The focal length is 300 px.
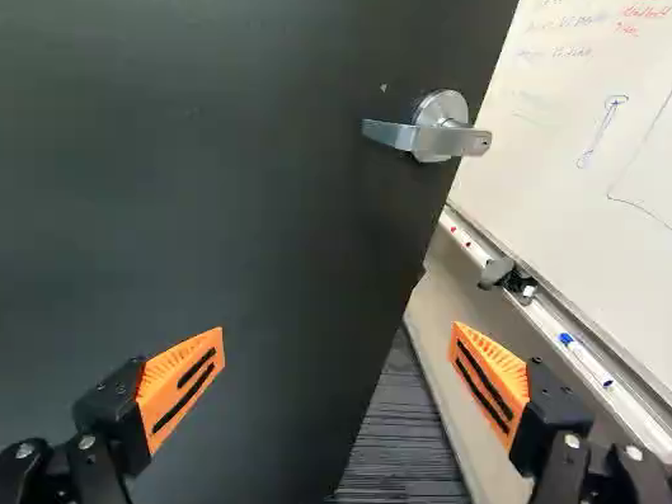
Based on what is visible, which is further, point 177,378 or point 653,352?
point 653,352

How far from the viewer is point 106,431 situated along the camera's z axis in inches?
3.93

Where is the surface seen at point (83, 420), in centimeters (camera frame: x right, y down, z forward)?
(-8.8, 5.9, 10.0)

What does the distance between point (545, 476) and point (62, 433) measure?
1.466 feet

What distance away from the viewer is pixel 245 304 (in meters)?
0.34

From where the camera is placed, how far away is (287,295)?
370mm

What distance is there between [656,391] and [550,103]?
66.5cm

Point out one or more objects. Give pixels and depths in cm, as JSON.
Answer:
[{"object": "shiny whiteboard", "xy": [600, 112], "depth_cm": 63.1}, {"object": "silver metal handle", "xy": [416, 135], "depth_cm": 27.5}]

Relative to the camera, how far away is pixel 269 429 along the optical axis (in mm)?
511

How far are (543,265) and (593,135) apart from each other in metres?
0.29

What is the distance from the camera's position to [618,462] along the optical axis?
0.10 metres

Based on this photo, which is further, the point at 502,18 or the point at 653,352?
the point at 653,352

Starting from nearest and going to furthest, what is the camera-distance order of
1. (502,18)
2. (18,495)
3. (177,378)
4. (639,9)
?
1. (18,495)
2. (177,378)
3. (502,18)
4. (639,9)

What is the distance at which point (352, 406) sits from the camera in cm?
61.8

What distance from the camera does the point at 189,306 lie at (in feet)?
1.02

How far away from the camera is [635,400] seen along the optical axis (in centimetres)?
47.9

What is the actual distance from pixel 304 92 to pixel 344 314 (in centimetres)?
29.6

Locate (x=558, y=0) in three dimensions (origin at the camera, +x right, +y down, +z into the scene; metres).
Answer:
(0.569, -0.645, 0.791)
